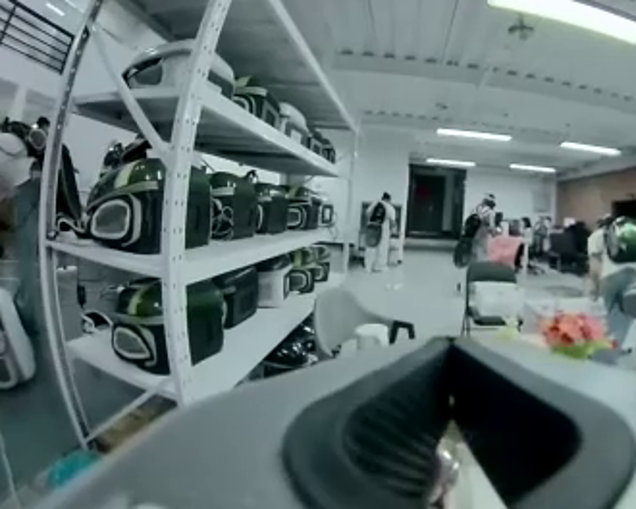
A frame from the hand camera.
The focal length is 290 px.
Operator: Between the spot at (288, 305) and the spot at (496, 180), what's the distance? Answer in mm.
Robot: about 4321 mm
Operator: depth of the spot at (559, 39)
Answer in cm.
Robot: about 145.9 cm
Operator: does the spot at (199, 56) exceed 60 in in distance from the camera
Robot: no
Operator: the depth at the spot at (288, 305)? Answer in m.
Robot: about 1.673 m
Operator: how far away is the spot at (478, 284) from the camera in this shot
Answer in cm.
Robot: about 204.8 cm
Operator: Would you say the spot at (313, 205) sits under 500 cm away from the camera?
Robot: yes
